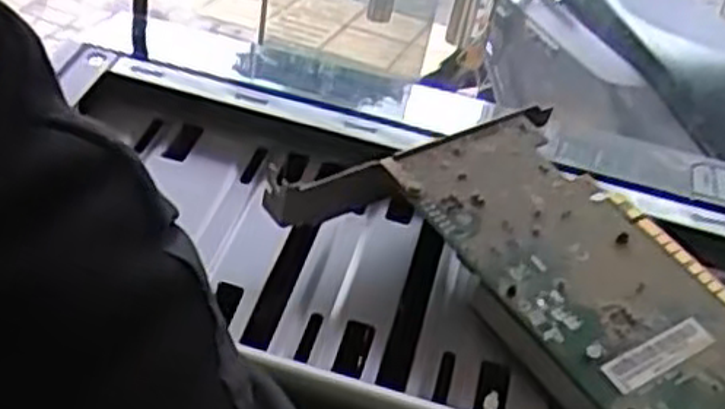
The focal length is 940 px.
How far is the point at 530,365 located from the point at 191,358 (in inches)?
4.81

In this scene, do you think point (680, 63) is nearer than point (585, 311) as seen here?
No

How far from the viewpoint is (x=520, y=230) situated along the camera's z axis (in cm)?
30.1

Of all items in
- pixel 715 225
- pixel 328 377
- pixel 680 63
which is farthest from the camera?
pixel 680 63

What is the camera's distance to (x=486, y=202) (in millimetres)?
306

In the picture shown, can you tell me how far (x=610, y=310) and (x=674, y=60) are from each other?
153.3cm

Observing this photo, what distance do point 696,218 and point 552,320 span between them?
8.9cm

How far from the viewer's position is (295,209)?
0.301 m

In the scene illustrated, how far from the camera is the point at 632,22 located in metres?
1.632

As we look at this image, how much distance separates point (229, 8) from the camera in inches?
110.45

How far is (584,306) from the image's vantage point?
28.6 cm

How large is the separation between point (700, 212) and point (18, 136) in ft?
0.793

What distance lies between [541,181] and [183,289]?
157mm

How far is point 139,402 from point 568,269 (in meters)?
0.153

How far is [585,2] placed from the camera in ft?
5.463

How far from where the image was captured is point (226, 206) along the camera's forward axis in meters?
0.351

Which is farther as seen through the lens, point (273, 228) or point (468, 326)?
point (273, 228)

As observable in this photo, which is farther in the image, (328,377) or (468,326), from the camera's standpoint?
(468,326)

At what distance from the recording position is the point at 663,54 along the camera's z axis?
171.9cm

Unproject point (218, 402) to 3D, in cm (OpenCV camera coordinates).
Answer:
(-3.1, 4.2, 19.6)

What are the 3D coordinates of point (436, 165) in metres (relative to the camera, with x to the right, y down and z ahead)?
(0.024, -0.013, 0.319)

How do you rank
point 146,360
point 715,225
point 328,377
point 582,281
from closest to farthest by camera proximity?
point 146,360 < point 328,377 < point 582,281 < point 715,225

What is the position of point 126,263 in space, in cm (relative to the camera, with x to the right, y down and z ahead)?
(-4.9, 1.2, 19.0)
